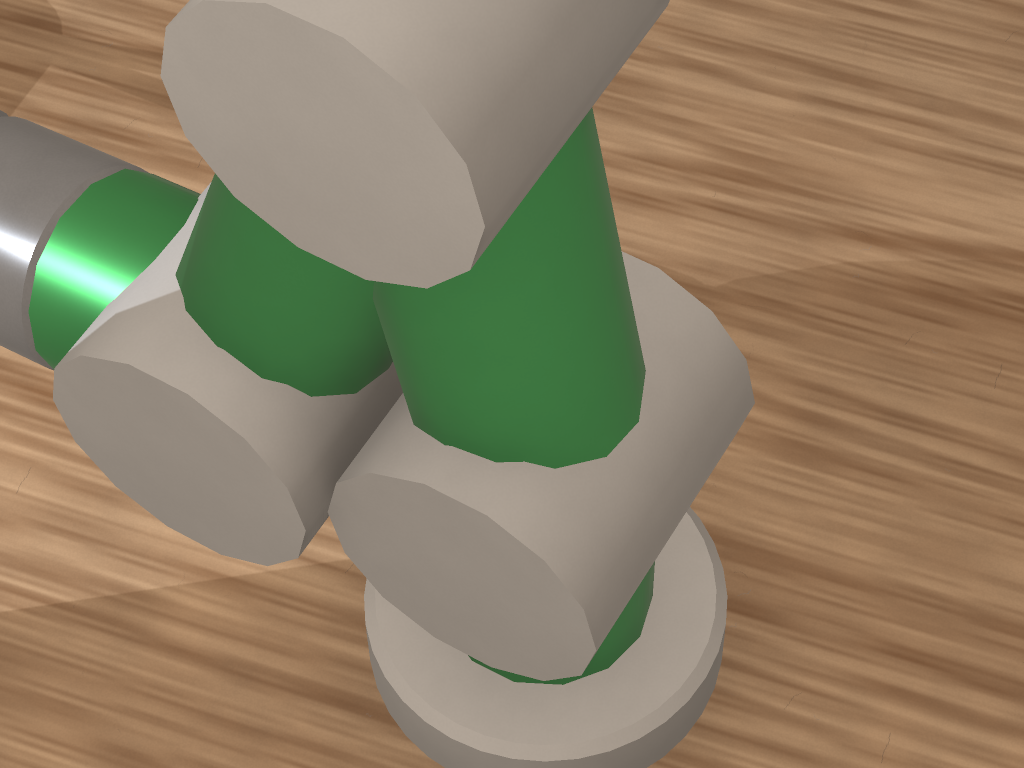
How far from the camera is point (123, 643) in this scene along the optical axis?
881 millimetres

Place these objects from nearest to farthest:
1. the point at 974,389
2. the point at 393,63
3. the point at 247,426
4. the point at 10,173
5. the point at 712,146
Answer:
the point at 393,63 → the point at 247,426 → the point at 10,173 → the point at 974,389 → the point at 712,146

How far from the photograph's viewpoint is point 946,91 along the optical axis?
40.26 inches

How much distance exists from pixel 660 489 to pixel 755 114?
1.018 ft

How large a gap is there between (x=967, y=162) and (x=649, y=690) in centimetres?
29.5

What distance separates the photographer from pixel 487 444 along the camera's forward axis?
71.8 centimetres

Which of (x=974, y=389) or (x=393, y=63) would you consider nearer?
(x=393, y=63)

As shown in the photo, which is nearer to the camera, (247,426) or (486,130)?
(486,130)

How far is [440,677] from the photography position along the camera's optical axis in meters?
0.83

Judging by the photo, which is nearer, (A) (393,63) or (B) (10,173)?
(A) (393,63)

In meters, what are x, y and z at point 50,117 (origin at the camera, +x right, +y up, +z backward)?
(-0.192, 0.111, -1.022)

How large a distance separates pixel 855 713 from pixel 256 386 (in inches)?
10.19

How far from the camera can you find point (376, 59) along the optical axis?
1.878ft

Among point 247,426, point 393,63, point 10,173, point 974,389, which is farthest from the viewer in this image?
point 974,389

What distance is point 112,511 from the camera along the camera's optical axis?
2.993 ft

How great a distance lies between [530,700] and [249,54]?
303 mm

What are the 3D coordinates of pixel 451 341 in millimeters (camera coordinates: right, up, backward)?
(-17, 12, -684)

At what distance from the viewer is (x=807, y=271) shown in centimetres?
97.0

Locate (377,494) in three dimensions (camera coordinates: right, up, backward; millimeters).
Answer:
(-41, -33, -741)

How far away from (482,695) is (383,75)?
310 mm

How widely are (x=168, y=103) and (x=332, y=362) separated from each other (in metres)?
0.33

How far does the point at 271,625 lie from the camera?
2.900ft

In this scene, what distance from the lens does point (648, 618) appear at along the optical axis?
0.84 m
